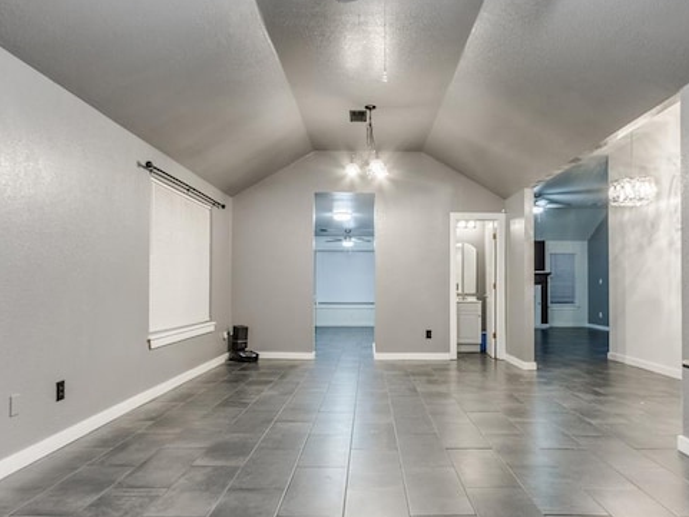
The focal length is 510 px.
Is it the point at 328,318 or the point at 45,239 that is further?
the point at 328,318

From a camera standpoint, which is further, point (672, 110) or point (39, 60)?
point (672, 110)

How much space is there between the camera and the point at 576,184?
334 inches

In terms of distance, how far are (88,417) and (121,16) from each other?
265 centimetres

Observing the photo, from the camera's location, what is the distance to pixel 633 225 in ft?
22.7

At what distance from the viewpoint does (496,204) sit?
286 inches

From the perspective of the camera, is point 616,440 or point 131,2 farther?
point 616,440

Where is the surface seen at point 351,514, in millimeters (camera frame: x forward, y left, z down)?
(2333, -32, 1178)

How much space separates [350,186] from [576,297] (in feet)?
27.2

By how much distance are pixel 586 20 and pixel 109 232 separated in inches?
139

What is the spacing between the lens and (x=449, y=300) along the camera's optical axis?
7.11m

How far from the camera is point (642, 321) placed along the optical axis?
21.9 ft

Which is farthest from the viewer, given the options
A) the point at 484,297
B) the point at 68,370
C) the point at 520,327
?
the point at 484,297

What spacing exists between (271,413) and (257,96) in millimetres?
2789

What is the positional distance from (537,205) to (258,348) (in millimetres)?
6754

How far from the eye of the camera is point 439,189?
7.21m

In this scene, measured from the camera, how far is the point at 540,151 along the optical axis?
5061 millimetres

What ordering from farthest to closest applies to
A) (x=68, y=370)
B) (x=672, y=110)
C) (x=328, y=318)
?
1. (x=328, y=318)
2. (x=672, y=110)
3. (x=68, y=370)

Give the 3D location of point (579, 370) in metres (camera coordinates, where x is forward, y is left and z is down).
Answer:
(6.41, -2.96, 1.41)

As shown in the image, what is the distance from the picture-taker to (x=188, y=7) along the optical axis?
2996 millimetres

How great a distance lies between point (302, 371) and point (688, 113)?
15.1 ft

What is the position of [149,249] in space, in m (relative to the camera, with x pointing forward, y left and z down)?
(4.62, 1.78, -0.08)

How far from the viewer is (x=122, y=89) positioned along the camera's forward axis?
3515 mm
